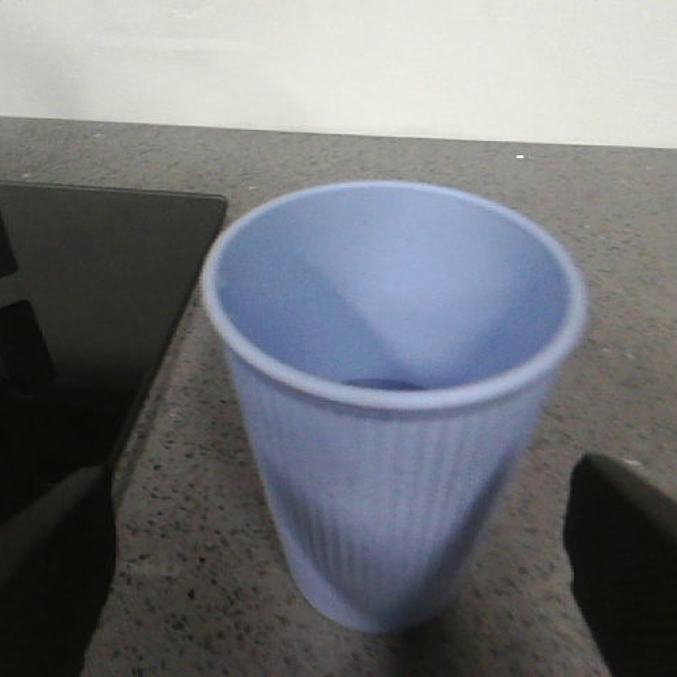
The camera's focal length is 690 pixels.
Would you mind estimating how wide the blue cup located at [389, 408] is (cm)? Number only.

7.8

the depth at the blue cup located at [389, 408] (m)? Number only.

0.126

